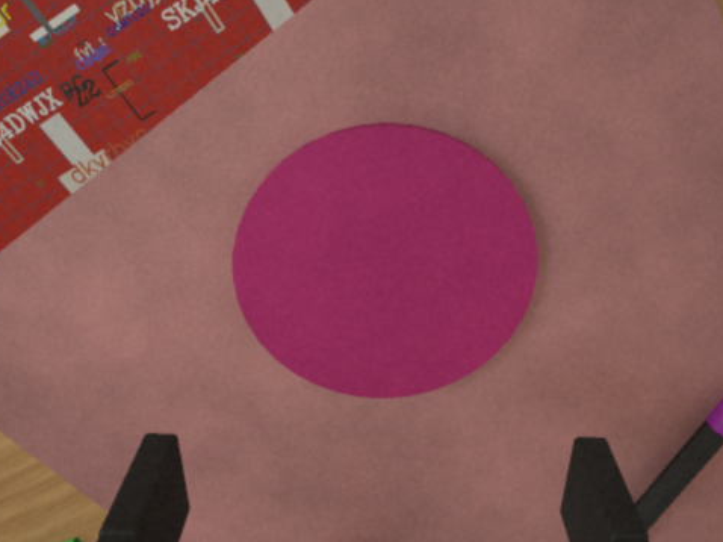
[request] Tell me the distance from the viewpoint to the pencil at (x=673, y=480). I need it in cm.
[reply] 24.8
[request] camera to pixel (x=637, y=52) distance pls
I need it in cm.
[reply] 18.3
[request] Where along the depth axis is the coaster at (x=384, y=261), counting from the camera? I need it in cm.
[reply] 20.9
